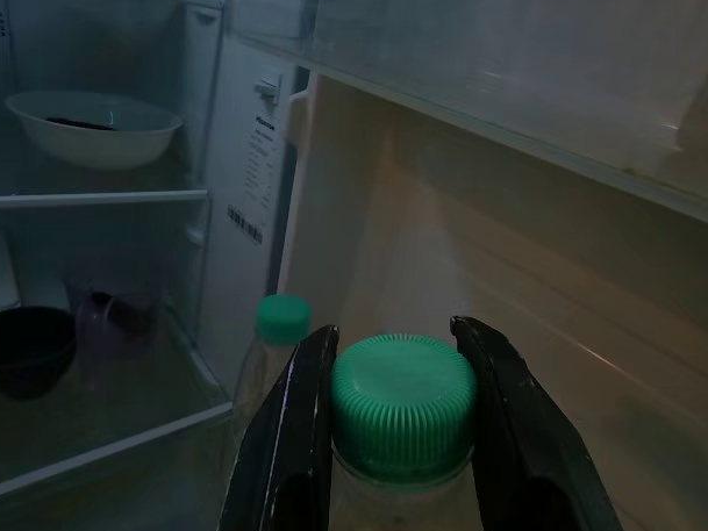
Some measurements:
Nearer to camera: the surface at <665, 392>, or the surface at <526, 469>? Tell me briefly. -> It looks like the surface at <526, 469> is nearer.
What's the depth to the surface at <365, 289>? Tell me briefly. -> Maybe 323mm.
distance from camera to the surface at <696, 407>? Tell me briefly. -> Depth: 181mm.
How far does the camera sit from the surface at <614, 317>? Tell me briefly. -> 199mm from the camera.
